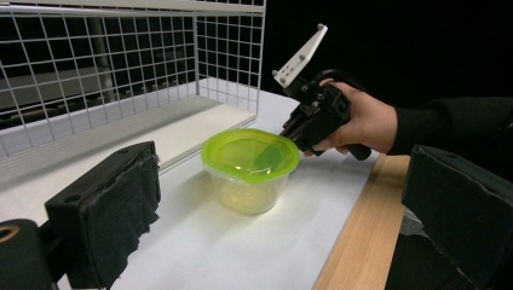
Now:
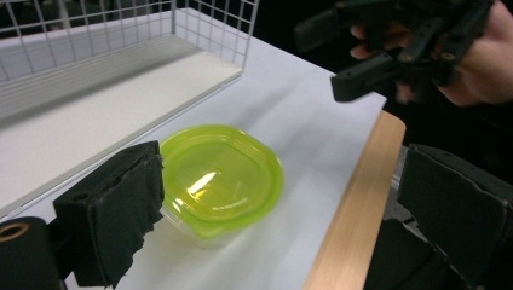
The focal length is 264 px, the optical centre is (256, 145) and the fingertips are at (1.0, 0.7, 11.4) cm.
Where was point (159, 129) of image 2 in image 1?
[185, 162]
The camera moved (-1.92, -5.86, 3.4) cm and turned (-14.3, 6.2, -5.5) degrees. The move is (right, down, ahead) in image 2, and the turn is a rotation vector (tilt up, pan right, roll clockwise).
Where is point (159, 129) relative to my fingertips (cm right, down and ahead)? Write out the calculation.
Same point in image 1: (185, 162)
Lens distortion: small
Corrected for the turn = (185, 162) rotated by (14.3, -6.2, 5.5) degrees = (153, 86)
Shift in y = 86 − 129 = -43 px
Pixels from centre = 86 − 145 = -59 px
Depth = (focal length × move down − pixels from centre × move ahead) ÷ shift = (264 × (-5.86) − (-59) × 3.4) ÷ (-43) = (-1547.04 − (-200.6)) ÷ (-43) = -1346.44 ÷ (-43) = 31.3 cm
Right of the camera ≈ -11.7 cm
Down from the camera ≈ -1.8 cm
Offset = (right, down, depth) − fingertips = (-11.7, -1.8, 31.3) − (1.0, 0.7, 11.4) = (-12.7, -2.5, 19.9) cm
Between the fingers? no
